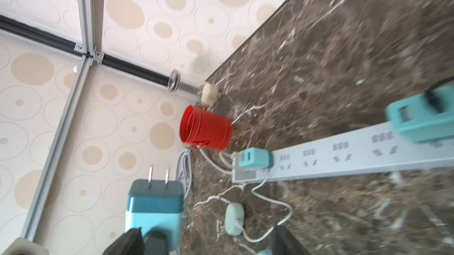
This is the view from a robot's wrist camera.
> how much to move the arm left or right and up or down so it lines up with the teal charger adapter seen at 434,115
Answer in a sentence.
The in-plane displacement between the gripper axis and the teal charger adapter seen at 434,115 amounts to 0.166 m right and 0.032 m up.
> What's the remaining forward stroke to the teal charger adapter seen at 434,115? Answer in a sentence.
The forward offset of the teal charger adapter seen at 434,115 from the gripper's fingertips along the gripper's pointing direction is 0.069 m.
